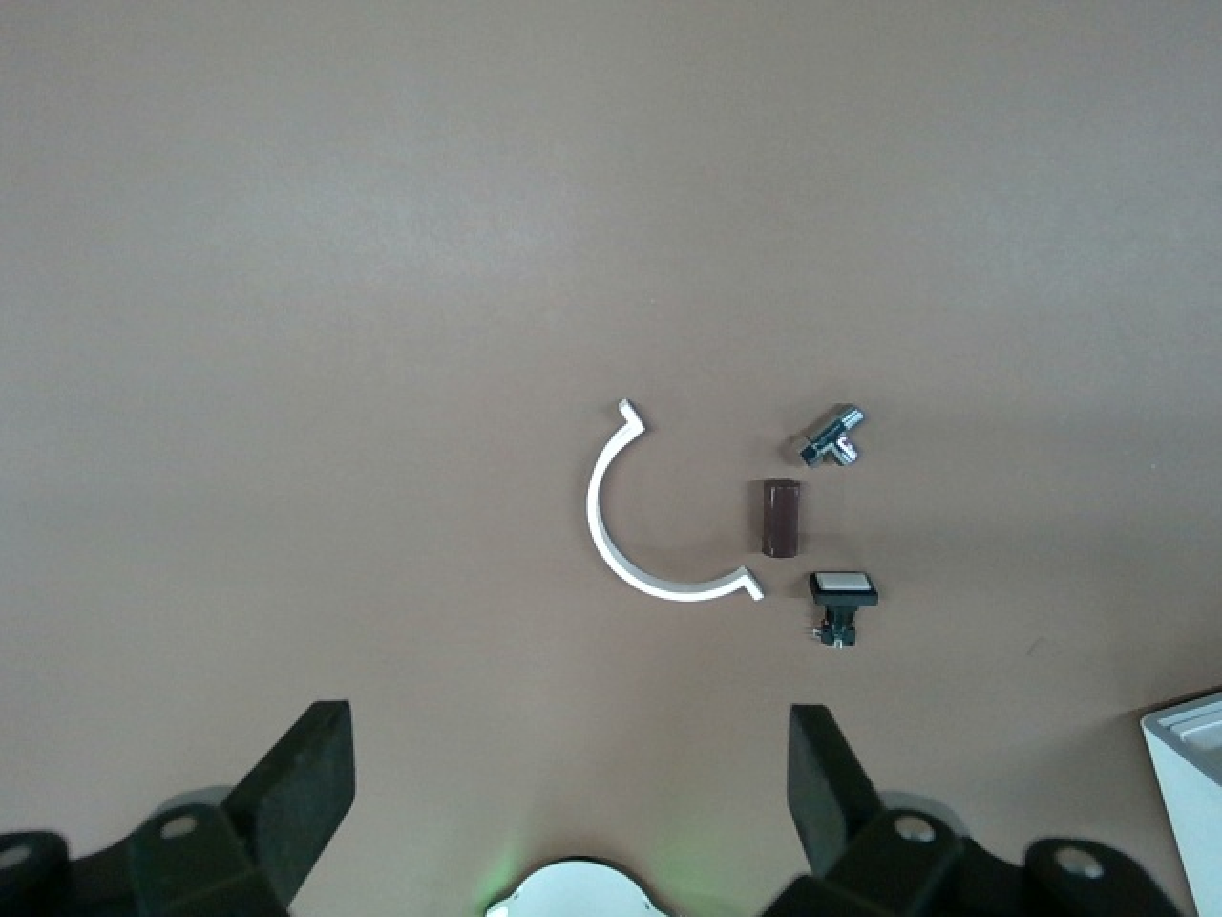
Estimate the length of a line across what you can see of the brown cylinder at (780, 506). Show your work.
True size ≈ 6.4 cm
Edge pixels: (779, 557), (782, 478)
Apparent size = √((782 - 779)² + (557 - 478)²) = 79 px
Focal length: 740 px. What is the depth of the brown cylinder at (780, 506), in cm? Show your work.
Depth = focal length · true size / apparent size = 740 · 6.4 / 79 = 59.9 cm
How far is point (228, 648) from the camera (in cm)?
67.6
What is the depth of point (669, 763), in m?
0.68
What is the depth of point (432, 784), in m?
0.69
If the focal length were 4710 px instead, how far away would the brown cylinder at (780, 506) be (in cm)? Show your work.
Depth = focal length · true size / apparent size = 4710 · 6.4 / 79 = 381.6 cm
